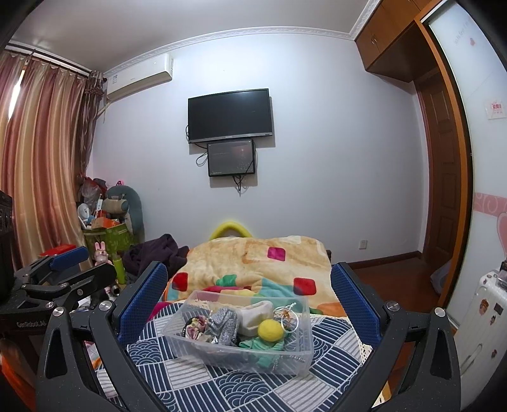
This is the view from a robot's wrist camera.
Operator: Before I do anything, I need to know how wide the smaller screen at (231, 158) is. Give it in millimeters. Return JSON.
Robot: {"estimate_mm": 381}
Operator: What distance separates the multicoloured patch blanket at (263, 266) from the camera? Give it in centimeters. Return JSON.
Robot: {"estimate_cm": 77.7}
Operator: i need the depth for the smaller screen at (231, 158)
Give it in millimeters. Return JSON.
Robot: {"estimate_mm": 1560}
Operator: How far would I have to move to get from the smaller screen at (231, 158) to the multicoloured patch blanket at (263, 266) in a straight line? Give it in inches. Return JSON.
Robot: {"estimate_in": 40.8}
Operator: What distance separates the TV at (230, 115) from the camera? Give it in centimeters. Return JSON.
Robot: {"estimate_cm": 150.3}
